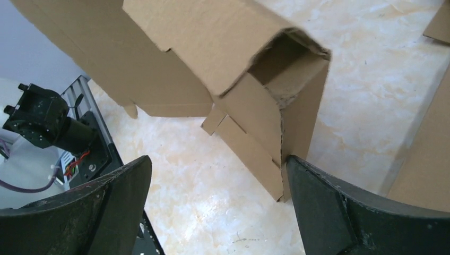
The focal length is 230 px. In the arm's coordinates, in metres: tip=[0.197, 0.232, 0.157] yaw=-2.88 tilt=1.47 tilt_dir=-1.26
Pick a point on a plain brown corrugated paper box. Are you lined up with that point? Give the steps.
Plain brown corrugated paper box: pixel (230, 33)
Going straight down, the gripper lands at: (276, 212)
Gap right in the picture ≈ 0.043 m, after correcting for the viewing angle (in raw pixels, the point is left of the landing spot)
Gap up in the picture ≈ 0.004 m
Picture right, in the arm's axes = (cos(yaw), sin(yaw)) = (cos(-2.88), sin(-2.88)) = (-0.966, -0.259)
Picture up, in the arm's axes = (-sin(yaw), cos(yaw)) = (0.259, -0.966)
Move = gap right · picture right + gap up · picture up = 0.043 · (-0.966, -0.259) + 0.004 · (0.259, -0.966) = (-0.041, -0.015) m
Target = tip + move = (0.197, 0.232) + (-0.041, -0.015) = (0.156, 0.217) m
Distance to move = √((-0.041)² + (-0.015)²) = 0.044 m
Lined up (within 0.02 m)? 0.044 ≥ 0.02, so no
